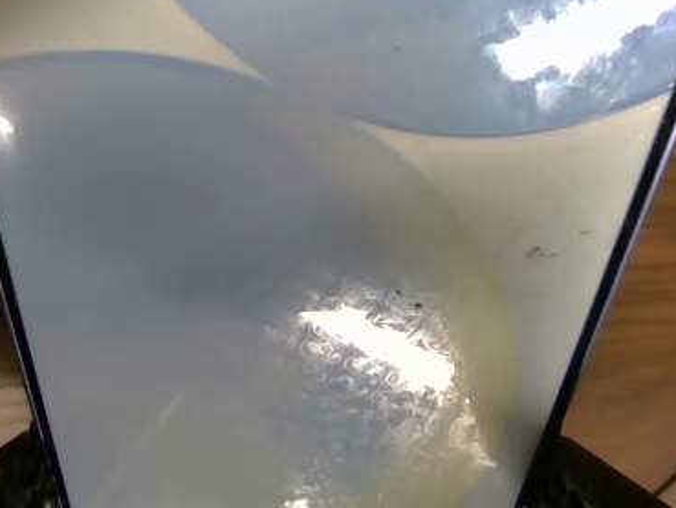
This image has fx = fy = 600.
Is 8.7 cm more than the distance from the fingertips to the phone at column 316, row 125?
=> yes
